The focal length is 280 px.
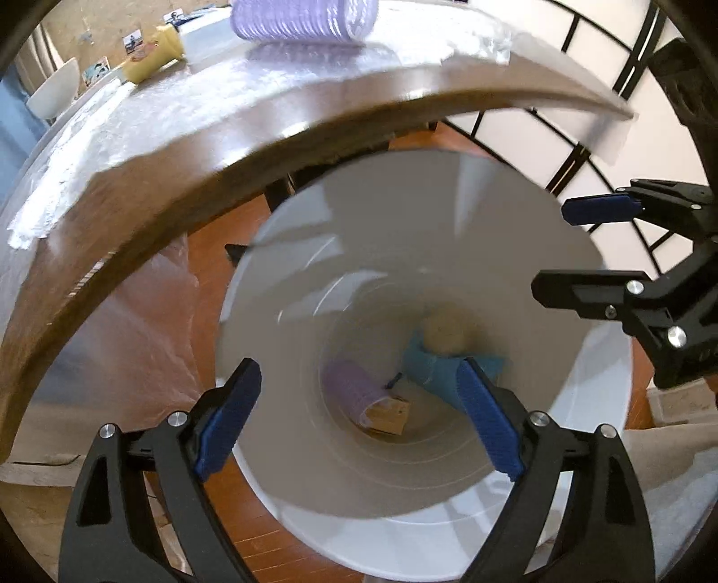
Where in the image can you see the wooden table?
[279, 103]

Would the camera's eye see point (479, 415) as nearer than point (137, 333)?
Yes

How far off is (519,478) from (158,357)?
559 millimetres

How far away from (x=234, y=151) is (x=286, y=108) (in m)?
0.024

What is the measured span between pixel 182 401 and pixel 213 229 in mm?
733

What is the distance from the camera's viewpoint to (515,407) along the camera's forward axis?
0.073 m

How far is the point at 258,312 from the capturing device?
0.490ft

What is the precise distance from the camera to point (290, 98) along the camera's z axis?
2.91 inches

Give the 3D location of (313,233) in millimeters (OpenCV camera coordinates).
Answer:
(-27, -36, 168)

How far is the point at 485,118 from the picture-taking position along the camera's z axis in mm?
1024

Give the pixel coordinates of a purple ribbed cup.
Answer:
(352, 393)

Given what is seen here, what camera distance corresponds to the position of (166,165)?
2.50 inches

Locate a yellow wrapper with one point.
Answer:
(153, 58)

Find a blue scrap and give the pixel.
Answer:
[435, 367]

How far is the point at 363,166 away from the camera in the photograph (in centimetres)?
15.5

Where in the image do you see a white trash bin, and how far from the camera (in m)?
[448,215], 0.192 m

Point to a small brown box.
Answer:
(390, 415)

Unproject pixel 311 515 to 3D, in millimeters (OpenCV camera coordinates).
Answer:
(-23, 116, 107)

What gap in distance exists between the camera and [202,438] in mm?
60

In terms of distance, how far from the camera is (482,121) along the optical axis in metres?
1.049

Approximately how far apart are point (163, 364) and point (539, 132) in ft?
4.859

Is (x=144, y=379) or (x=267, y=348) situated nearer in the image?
(x=267, y=348)

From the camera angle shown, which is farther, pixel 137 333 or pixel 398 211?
pixel 137 333
